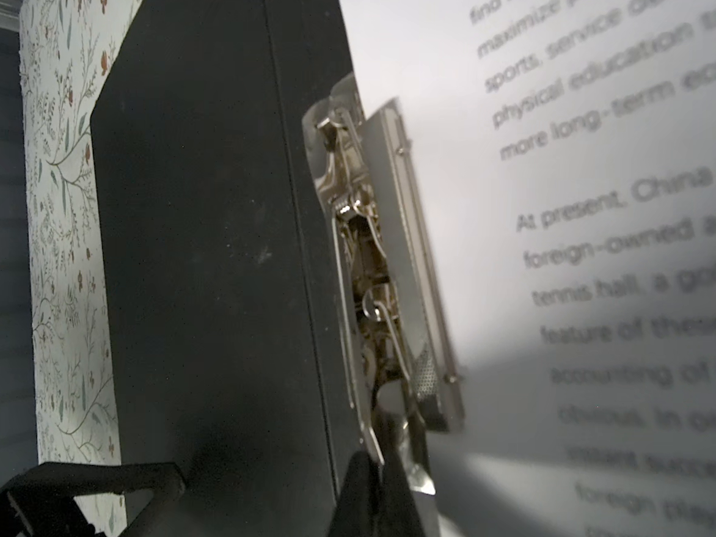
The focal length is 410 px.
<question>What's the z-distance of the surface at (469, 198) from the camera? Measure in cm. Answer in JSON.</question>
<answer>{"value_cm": 8.4}</answer>
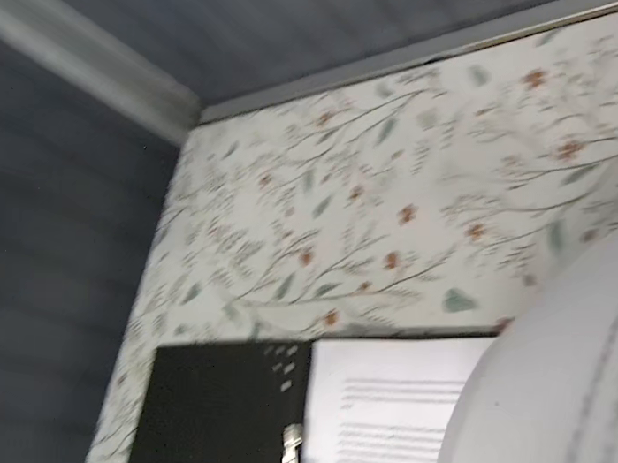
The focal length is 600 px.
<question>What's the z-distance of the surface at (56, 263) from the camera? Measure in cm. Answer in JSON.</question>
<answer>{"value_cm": 77.1}</answer>
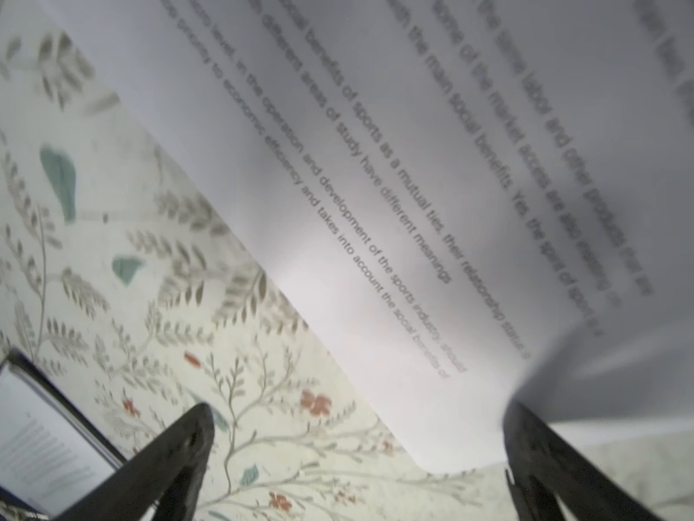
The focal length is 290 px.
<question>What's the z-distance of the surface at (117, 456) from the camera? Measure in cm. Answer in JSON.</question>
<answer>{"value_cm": 22.7}</answer>
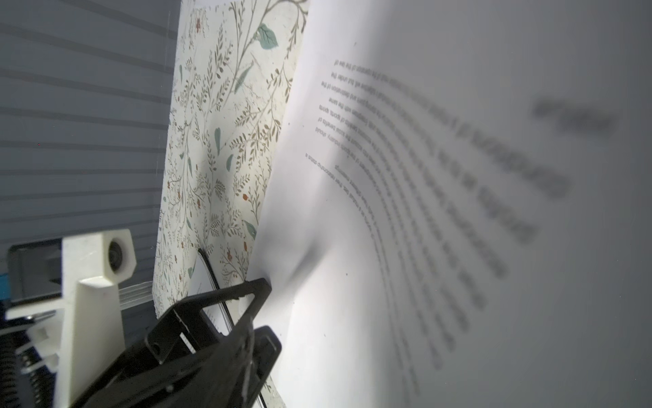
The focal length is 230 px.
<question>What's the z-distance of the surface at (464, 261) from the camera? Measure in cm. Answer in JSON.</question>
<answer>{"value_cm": 9.8}</answer>
